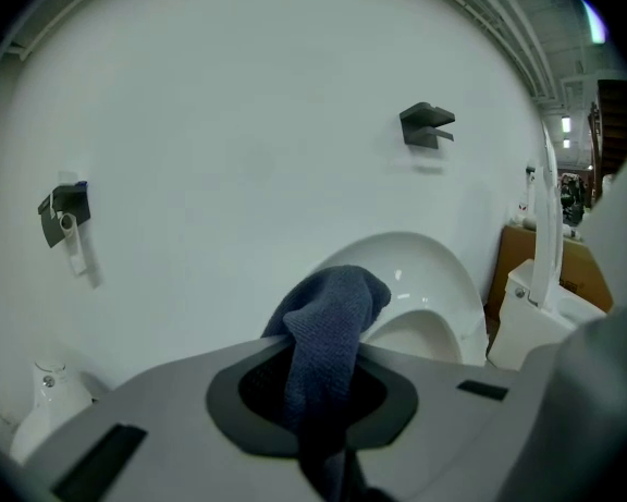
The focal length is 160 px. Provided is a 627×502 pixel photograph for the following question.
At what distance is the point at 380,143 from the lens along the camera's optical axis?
0.40 metres

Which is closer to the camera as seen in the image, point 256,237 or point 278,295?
point 256,237

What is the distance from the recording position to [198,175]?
0.31 meters

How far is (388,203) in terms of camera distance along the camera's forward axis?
0.44m

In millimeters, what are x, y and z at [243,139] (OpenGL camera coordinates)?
(-157, 254, -316)

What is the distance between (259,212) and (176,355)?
54.5 cm

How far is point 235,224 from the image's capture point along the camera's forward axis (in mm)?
357

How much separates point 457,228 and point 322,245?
59.2cm

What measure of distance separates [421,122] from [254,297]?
72.4 cm

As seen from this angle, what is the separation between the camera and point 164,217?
0.31 metres

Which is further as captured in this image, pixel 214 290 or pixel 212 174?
pixel 214 290

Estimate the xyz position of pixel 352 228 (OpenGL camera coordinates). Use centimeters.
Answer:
(10.3, 6.1, -43.2)

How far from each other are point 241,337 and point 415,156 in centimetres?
76.8

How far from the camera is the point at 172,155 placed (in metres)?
0.28

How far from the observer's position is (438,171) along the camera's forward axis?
47.0cm

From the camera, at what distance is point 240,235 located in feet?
1.20

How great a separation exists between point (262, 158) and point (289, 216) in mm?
147

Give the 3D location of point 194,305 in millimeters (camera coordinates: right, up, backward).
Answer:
(-323, -147, -372)

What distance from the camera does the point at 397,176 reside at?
0.43m

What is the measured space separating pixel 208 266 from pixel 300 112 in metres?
0.44
